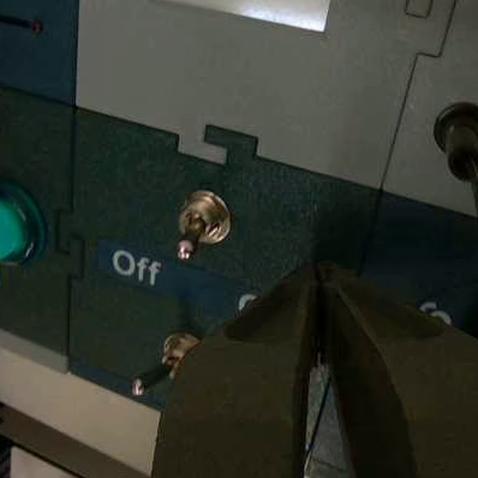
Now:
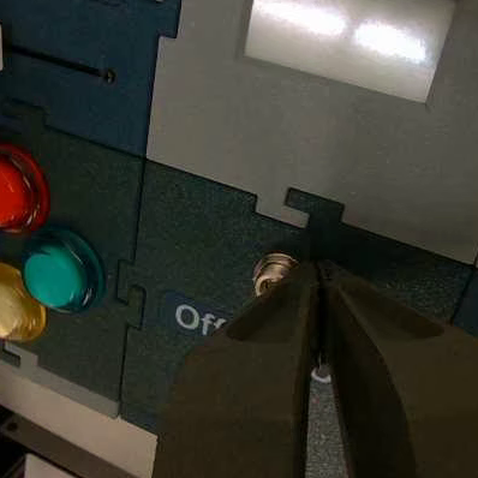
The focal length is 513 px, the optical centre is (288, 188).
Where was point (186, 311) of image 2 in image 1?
[123, 257]
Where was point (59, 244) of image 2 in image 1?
[1, 196]
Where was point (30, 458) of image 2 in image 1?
[15, 451]
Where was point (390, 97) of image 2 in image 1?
[291, 28]
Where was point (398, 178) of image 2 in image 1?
[304, 107]
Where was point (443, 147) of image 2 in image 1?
[343, 73]
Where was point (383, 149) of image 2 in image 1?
[289, 79]
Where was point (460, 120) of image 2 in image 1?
[356, 45]
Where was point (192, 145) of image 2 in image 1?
[117, 89]
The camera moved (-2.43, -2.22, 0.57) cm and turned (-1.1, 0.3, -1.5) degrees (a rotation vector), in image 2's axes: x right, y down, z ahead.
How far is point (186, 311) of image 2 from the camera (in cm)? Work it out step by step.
In image 1: (123, 257)
Lens distortion: small
Corrected for the turn = (123, 257) rotated by (1.1, -0.3, 1.5) degrees = (119, 243)
Disparity in y = 243 - 311 = -68 px
Pixels from centre = 243 - 188 = 55 px
Depth = (focal length * move down - pixels from centre * move ahead) / disparity = (513 * (-2.22) - 55 * 0.57) / (-68) = (-1138.86 - 31.35) / (-68) = -1170.21 / (-68) = 17.2 cm
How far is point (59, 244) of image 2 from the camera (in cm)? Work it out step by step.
In image 1: (1, 196)
Lens distortion: small
Corrected for the turn = (1, 196) rotated by (1.1, -0.3, 1.5) degrees = (-3, 179)
Disparity in y = 179 - 244 = -65 px
Pixels from centre = 179 - 188 = -9 px
Depth = (focal length * move down - pixels from centre * move ahead) / disparity = (513 * (-2.22) - (-9) * 0.57) / (-65) = (-1138.86 - (-5.13)) / (-65) = -1133.73 / (-65) = 17.4 cm
